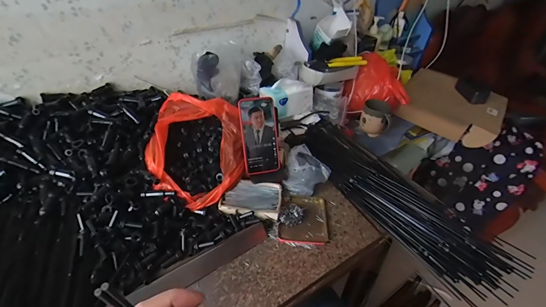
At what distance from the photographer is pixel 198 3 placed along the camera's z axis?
76.1 cm

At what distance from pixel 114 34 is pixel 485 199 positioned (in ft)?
4.772

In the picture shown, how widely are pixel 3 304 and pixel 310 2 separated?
3.404 feet

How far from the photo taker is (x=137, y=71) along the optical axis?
77.2 centimetres

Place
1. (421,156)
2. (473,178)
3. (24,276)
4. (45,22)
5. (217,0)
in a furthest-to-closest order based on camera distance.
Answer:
(473,178), (421,156), (217,0), (45,22), (24,276)

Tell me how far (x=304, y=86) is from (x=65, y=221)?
0.660 m

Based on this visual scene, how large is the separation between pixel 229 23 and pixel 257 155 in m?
0.461

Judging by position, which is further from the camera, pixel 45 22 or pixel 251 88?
pixel 251 88

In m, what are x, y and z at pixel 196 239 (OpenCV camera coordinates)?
(-0.148, 0.167, 0.543)

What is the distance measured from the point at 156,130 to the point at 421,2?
1.135 meters

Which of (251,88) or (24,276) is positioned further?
(251,88)

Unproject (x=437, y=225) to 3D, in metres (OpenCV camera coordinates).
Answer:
(0.325, 0.142, 0.553)

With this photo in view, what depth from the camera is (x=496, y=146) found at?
1.129 meters

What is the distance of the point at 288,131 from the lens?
846 mm

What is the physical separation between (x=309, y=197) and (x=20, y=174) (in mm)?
605

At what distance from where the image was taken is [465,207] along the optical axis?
1238 millimetres

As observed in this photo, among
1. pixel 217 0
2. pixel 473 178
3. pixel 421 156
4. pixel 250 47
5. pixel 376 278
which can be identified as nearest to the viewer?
pixel 217 0

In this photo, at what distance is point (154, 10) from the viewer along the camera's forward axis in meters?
0.713

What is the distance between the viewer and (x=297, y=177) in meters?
0.646

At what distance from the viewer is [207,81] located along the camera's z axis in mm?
774

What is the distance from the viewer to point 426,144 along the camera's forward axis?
1.255 metres

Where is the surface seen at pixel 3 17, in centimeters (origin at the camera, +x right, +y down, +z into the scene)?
(-54.7, -27.5, 56.8)

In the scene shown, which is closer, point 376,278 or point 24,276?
point 24,276
